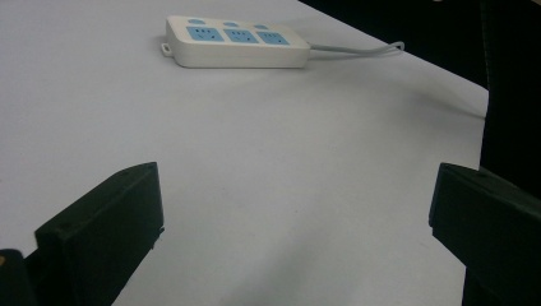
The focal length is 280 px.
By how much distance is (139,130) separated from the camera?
0.697 feet

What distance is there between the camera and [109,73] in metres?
0.254

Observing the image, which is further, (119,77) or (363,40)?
(363,40)

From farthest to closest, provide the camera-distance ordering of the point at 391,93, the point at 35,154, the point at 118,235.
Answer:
the point at 391,93 → the point at 35,154 → the point at 118,235

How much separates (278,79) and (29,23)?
26.1cm

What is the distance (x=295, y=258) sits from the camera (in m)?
0.170

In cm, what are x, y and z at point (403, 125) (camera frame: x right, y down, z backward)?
(15.6, -3.2, -32.3)

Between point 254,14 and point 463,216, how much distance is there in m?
0.470

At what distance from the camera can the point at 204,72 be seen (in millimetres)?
295

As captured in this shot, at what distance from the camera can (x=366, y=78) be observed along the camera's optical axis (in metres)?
0.392

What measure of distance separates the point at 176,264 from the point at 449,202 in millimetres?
133

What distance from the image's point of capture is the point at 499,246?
0.063 meters

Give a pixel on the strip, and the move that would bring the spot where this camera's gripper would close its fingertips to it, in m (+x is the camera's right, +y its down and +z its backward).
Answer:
[236, 41], offset (-0.047, -0.130, -0.188)

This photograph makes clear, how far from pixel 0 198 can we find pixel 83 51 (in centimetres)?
17.4

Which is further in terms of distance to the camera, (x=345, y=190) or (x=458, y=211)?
(x=345, y=190)

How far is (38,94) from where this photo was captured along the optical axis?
0.213 metres

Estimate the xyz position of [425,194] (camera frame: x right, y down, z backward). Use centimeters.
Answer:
(13.8, 3.7, -24.5)

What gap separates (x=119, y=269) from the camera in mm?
69
